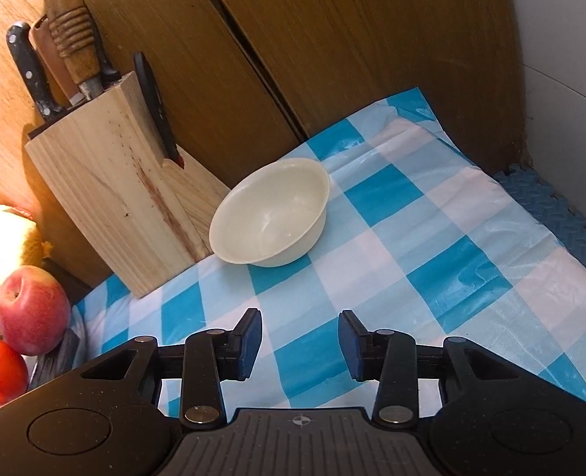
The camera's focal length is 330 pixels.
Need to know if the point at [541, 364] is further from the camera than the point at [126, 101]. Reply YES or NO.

NO

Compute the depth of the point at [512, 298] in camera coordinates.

approximately 7 in

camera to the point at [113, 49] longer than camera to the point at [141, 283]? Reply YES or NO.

NO

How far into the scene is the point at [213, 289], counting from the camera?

approximately 12 in

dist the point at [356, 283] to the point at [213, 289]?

approximately 6 in

